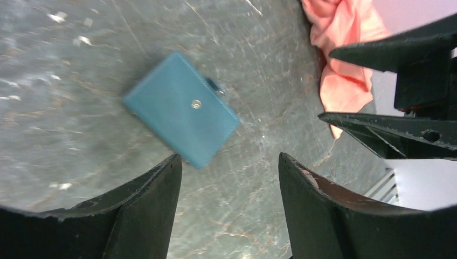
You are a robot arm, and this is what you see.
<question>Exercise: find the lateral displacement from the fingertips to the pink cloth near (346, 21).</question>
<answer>I'd say 0.182 m to the right.</answer>
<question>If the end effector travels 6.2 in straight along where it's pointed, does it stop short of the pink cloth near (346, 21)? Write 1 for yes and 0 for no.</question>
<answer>1</answer>
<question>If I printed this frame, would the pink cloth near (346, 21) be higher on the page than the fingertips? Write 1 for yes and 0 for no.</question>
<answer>1.</answer>
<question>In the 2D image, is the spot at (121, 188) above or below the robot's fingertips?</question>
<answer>In the 2D image, the spot at (121, 188) is below the robot's fingertips.</answer>
